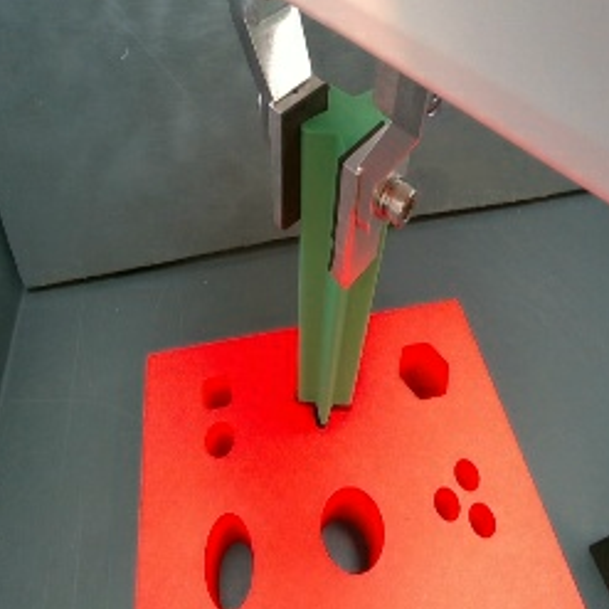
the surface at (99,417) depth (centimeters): 29.4
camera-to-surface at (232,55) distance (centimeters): 34.6
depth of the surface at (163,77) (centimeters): 33.8
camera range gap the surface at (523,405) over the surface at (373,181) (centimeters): 19.2
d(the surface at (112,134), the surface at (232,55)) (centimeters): 11.9
